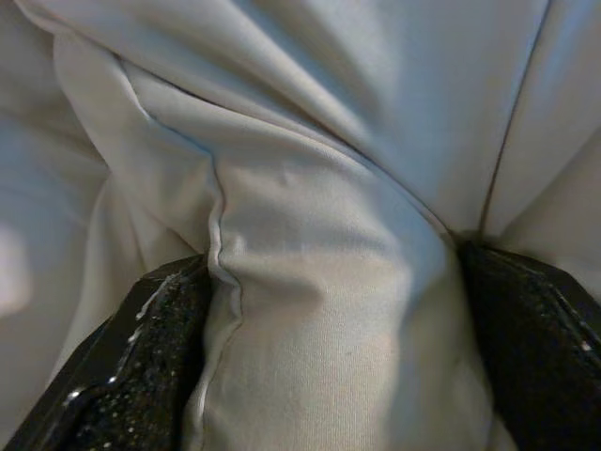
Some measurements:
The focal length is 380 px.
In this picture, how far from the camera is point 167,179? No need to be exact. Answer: around 0.09 meters
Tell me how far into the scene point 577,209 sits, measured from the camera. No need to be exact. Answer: around 0.08 meters
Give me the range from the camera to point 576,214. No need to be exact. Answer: around 0.08 meters
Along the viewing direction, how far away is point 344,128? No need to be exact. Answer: around 0.08 meters
